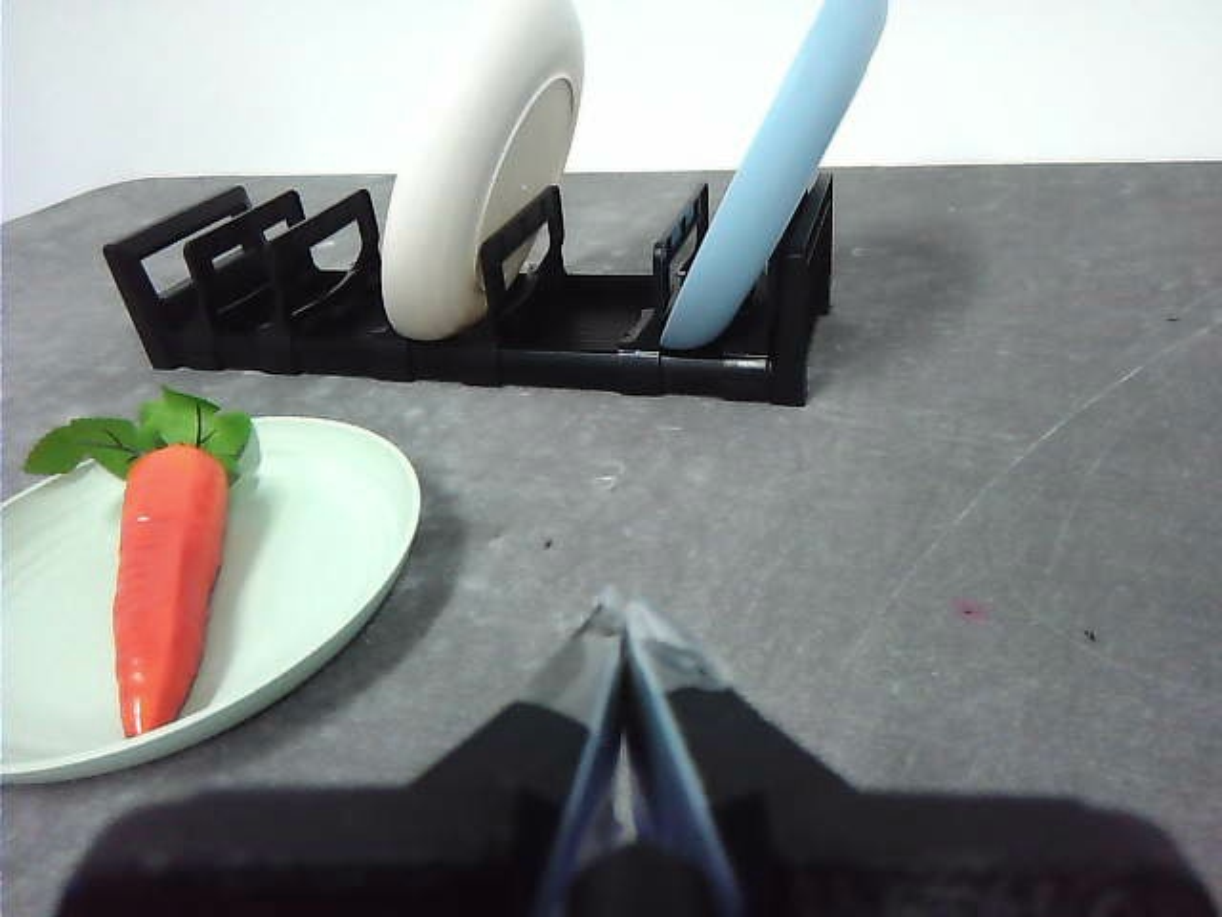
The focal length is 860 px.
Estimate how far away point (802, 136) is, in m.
0.340
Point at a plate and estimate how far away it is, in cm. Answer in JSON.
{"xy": [825, 75], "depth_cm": 33.2}
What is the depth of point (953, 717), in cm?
25.7
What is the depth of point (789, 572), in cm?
31.7
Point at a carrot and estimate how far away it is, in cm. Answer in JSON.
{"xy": [176, 459], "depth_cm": 35.4}
